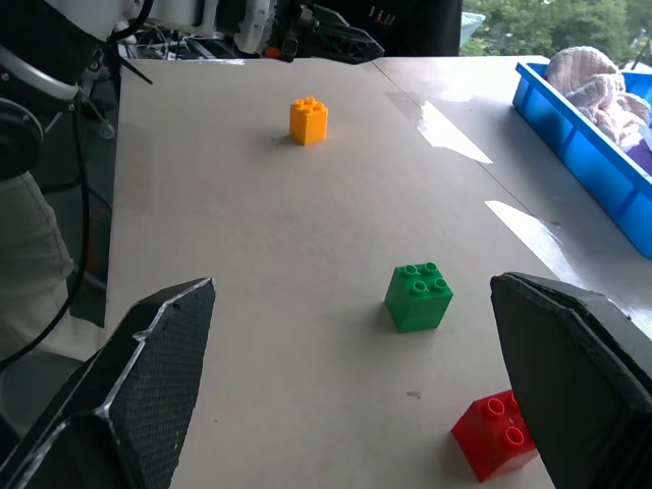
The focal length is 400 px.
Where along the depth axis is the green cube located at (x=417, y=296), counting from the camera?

around 9.7 in

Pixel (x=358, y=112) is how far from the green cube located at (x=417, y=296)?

around 12.7 in

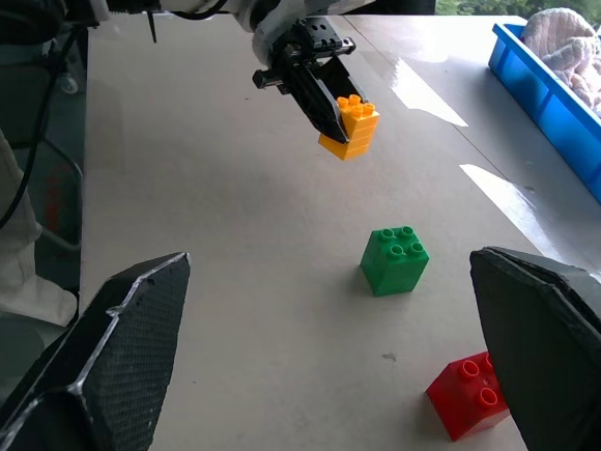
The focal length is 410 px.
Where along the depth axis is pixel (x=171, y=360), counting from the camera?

around 3.4 in

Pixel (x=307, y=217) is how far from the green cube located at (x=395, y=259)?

around 3.5 in

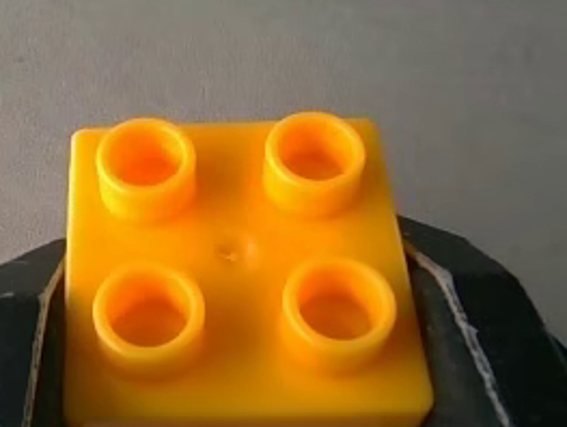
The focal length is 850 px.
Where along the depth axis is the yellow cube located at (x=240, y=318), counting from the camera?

around 3.1 in

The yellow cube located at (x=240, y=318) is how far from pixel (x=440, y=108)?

around 3.5 in

